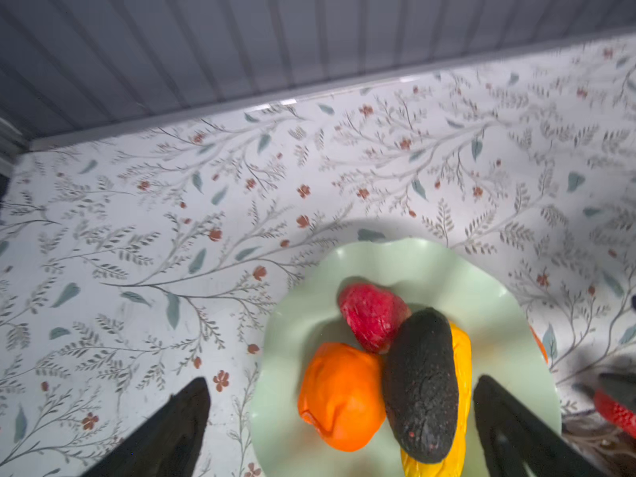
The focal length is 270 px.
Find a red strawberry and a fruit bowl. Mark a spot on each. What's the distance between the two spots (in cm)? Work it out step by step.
Red strawberry: at (376, 312), depth ~ 22.6 cm
Fruit bowl: at (413, 267), depth ~ 24.5 cm
Difference in the image plane ~ 4.9 cm
Depth difference = 24.5 - 22.6 = 1.9 cm
Total distance = sqrt(difference in the image plane**2 + depth difference**2) = sqrt(4.9**2 + 1.9**2) = 5.3 cm
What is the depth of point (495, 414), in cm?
8.1
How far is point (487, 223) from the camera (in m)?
0.31
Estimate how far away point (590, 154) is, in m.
0.33
